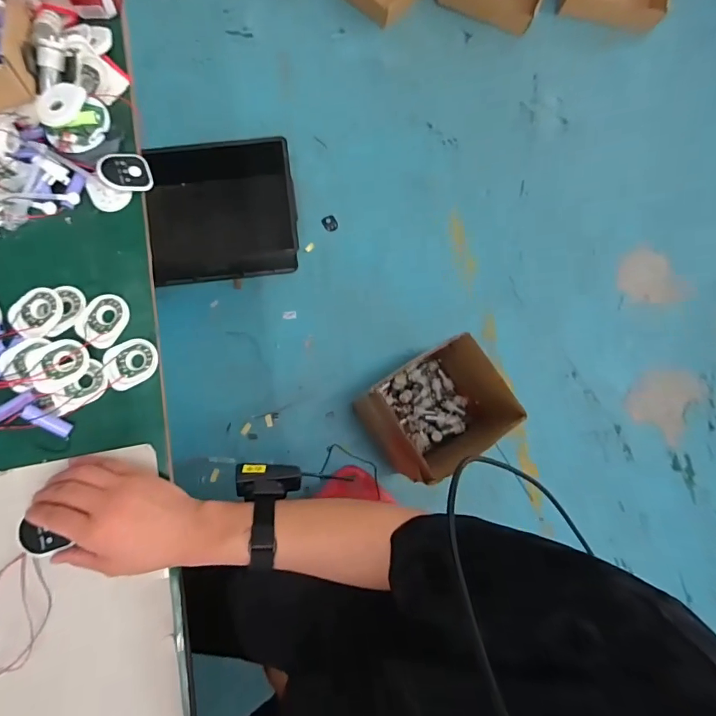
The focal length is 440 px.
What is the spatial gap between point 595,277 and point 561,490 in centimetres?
63.2

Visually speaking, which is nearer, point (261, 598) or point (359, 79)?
point (261, 598)

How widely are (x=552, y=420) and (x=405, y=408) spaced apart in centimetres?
46.7

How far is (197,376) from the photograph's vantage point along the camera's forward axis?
1239mm

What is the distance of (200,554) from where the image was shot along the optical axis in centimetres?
43.2

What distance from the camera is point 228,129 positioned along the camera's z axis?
1.523 m

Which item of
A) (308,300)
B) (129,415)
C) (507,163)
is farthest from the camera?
(507,163)

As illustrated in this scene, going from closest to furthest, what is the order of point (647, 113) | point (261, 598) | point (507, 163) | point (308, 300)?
point (261, 598) < point (308, 300) < point (507, 163) < point (647, 113)

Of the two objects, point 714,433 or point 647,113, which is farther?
point 647,113

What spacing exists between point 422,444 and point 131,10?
1.726 meters

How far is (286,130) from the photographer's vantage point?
1.569 meters

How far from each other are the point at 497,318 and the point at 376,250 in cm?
46.1

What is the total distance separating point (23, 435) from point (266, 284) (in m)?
0.930

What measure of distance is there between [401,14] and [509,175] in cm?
71.6

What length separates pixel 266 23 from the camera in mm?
1504

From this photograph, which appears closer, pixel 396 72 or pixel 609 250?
pixel 609 250

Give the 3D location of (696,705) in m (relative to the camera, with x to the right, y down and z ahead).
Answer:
(0.134, 0.138, 0.209)

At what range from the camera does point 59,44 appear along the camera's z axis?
17.54 inches

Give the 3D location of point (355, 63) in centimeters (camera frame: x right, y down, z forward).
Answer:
(-1.4, -108.8, 154.7)

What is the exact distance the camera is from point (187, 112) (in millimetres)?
1463

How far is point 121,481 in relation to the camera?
416 mm

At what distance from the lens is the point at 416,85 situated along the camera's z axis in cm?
157.1

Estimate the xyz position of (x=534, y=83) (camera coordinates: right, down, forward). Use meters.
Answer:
(0.625, -0.994, 1.593)
